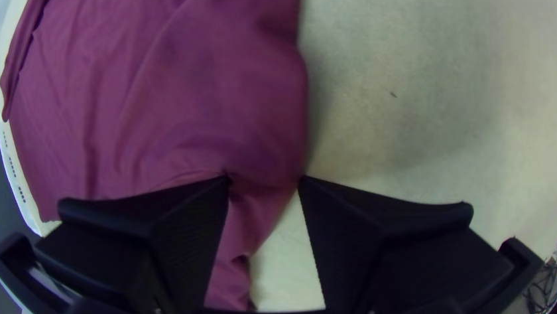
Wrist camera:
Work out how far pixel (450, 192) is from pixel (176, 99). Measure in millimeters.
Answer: 164
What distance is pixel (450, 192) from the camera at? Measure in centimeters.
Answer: 10.5
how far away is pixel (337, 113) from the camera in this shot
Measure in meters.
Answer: 0.103
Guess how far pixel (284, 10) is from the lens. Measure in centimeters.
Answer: 8.4
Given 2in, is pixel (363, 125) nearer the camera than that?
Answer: No
